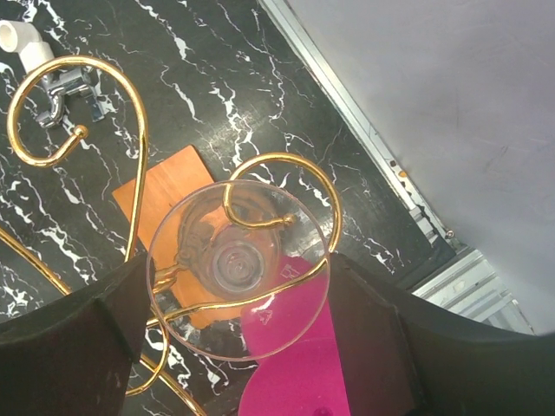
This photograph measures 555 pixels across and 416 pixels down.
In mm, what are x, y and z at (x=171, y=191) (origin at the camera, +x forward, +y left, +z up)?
(464, 134, 21)

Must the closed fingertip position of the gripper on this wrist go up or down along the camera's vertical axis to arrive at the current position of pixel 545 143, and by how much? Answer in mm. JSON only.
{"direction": "up", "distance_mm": 59}

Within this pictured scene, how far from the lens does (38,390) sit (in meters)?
0.06

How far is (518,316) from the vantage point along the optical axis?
53.4 centimetres

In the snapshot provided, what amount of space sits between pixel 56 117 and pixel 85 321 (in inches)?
18.21

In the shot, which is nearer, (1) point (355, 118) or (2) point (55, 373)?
(2) point (55, 373)

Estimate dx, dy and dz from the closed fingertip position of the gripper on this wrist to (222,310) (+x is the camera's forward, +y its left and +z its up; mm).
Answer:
(2, 8, -21)

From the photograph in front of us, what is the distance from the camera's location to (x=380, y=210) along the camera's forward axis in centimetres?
50.8

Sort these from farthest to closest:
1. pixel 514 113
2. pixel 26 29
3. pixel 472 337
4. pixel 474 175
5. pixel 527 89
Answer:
pixel 26 29 > pixel 474 175 > pixel 514 113 > pixel 527 89 > pixel 472 337

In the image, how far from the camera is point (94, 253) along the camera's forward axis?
0.49m

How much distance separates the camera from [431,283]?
0.53 meters

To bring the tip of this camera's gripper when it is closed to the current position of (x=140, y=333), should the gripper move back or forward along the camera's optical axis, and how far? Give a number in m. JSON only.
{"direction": "back", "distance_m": 0.027}

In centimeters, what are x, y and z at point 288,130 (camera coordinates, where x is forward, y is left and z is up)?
(48.8, -1.3, 10.0)

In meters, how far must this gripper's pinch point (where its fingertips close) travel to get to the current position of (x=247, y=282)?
0.01

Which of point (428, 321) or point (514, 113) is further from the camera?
point (514, 113)

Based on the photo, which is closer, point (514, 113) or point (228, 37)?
point (514, 113)

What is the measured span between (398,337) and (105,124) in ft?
1.58

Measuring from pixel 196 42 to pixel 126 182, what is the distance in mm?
201

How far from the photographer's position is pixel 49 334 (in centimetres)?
6.6

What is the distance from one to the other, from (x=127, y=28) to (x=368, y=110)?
1.052 feet

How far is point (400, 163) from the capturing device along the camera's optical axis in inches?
19.97

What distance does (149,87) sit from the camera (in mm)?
470

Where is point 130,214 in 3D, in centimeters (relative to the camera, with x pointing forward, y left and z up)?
(46.3, 18.7, -0.8)

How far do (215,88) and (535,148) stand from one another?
13.82 inches

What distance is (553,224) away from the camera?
0.30m

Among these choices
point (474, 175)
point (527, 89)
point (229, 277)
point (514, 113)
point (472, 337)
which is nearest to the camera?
point (472, 337)

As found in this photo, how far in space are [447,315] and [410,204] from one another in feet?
1.47
